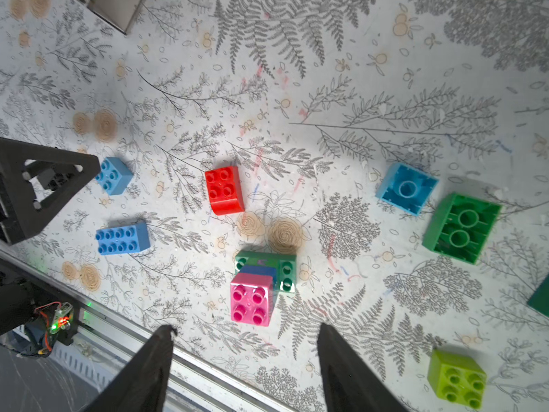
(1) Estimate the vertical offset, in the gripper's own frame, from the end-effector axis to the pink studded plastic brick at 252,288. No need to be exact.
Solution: 5 cm down
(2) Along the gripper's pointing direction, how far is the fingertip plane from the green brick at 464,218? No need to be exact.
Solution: 10 cm
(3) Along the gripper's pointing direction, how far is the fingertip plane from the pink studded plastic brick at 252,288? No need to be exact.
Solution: 7 cm
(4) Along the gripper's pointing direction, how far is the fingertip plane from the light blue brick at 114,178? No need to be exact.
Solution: 20 cm
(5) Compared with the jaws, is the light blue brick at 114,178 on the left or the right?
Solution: left
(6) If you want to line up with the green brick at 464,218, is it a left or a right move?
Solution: right
